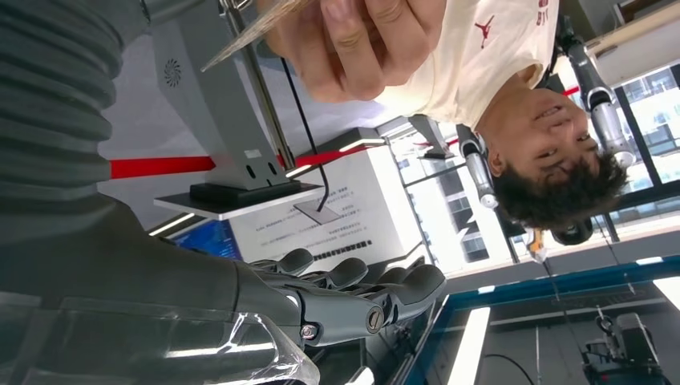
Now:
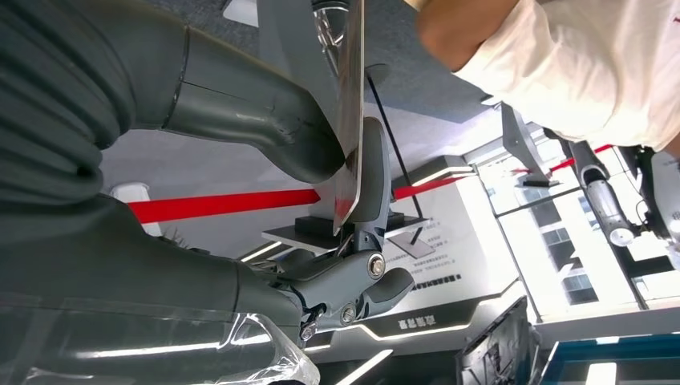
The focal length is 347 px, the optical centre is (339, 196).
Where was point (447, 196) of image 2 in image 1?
[360, 167]
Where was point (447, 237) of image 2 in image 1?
[360, 206]
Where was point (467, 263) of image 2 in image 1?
[377, 229]
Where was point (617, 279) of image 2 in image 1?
[499, 239]
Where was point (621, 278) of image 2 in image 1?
[502, 238]
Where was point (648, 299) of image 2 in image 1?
[521, 255]
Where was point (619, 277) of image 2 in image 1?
[500, 237]
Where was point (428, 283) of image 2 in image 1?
[342, 249]
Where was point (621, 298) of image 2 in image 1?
[504, 255]
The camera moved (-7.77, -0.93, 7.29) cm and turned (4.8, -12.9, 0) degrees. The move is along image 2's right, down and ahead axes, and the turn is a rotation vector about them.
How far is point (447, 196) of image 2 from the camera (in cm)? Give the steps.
Same point in image 1: (360, 167)
Lens distortion: small
With the camera's turn undone = (360, 167) rotated by (-4.8, 12.9, 0) degrees = (441, 196)
Parallax in x = 441 − 447 = -6 px, too small to triangulate
Depth by eye ≈ 504.3 cm
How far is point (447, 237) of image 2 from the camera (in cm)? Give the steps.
Same point in image 1: (360, 206)
Lens distortion: small
With the camera's turn undone = (360, 206) rotated by (-4.8, 12.9, 0) degrees = (441, 236)
Parallax in x = 441 − 447 = -6 px, too small to triangulate
Depth by eye ≈ 506.2 cm
